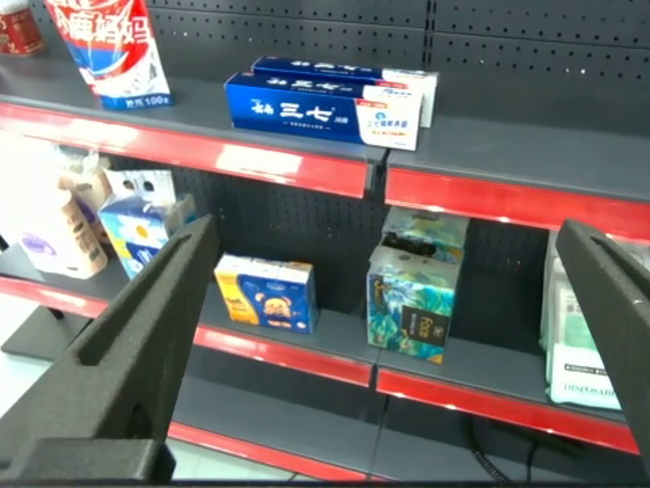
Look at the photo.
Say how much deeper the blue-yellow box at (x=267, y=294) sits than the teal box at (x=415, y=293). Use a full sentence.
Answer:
Along the optical axis, the blue-yellow box at (x=267, y=294) is offset behind the teal box at (x=415, y=293) by 10.3 cm.
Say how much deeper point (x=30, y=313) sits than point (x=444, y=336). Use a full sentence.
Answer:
Along the optical axis, point (x=30, y=313) is offset behind point (x=444, y=336) by 84.2 cm.
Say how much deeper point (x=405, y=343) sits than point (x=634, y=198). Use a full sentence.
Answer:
Along the optical axis, point (x=405, y=343) is offset behind point (x=634, y=198) by 32.3 cm.
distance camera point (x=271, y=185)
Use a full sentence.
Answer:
Seen from the camera, point (x=271, y=185) lies at a depth of 96.5 cm.
